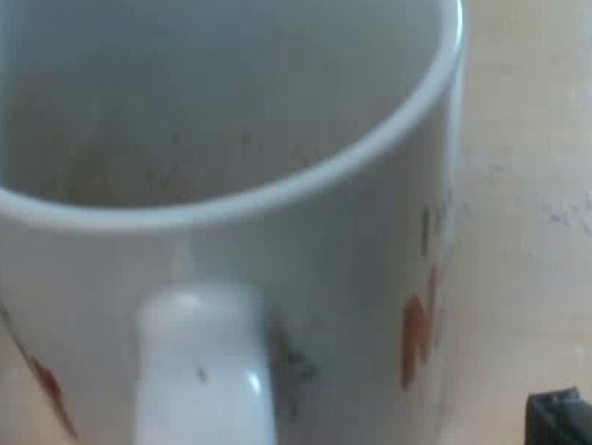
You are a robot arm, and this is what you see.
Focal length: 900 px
**How much distance separates the camera from the surface at column 68, row 58?
A) 0.16 metres
B) 0.23 metres**
A

**Checking: how far is the surface at column 132, row 45 from my camera right now?
A) 0.31 metres
B) 0.17 metres**
B

**Work out how far the surface at column 229, row 346 is from the camera's viewpoint.
A) 0.11 metres
B) 0.17 metres
C) 0.26 metres
D) 0.39 metres**
A

